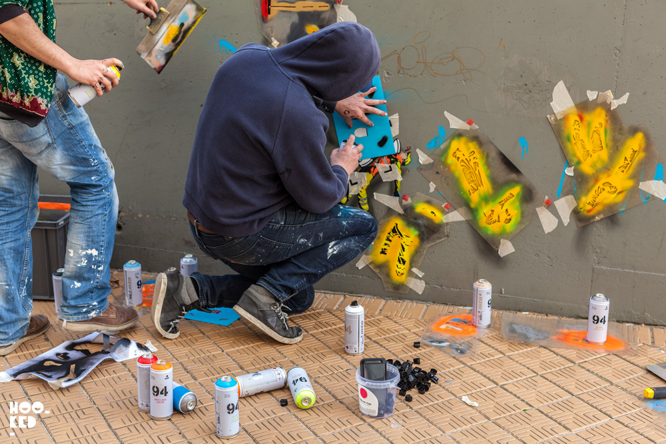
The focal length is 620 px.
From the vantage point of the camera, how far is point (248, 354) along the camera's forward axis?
10.6 feet

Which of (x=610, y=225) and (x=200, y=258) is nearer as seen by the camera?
(x=610, y=225)

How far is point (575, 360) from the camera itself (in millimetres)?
3195

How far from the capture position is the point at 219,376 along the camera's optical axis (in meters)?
2.99

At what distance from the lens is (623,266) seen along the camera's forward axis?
357 cm

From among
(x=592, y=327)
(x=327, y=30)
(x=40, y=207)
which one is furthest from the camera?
(x=40, y=207)

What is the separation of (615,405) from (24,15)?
310 centimetres

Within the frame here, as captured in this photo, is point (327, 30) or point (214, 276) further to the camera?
point (214, 276)

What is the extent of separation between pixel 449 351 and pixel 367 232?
0.79 meters

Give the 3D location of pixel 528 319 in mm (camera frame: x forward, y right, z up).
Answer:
(3695, 1167, -578)

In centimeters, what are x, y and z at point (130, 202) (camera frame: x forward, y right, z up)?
(430, -141, 14)

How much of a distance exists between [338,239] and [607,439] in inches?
63.5

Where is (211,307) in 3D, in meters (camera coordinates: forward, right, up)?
(3.62, -0.71, -0.50)

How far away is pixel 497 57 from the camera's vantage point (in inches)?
137

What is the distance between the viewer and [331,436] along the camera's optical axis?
2541 millimetres

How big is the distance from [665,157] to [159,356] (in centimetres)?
292

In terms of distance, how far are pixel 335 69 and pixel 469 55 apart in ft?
3.33

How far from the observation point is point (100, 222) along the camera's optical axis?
324 centimetres

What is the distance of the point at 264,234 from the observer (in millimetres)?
3182

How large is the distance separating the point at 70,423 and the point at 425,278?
2.17 m

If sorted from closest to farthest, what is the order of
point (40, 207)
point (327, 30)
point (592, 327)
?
point (327, 30) → point (592, 327) → point (40, 207)

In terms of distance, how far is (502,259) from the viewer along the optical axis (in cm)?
373

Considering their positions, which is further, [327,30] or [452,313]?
[452,313]
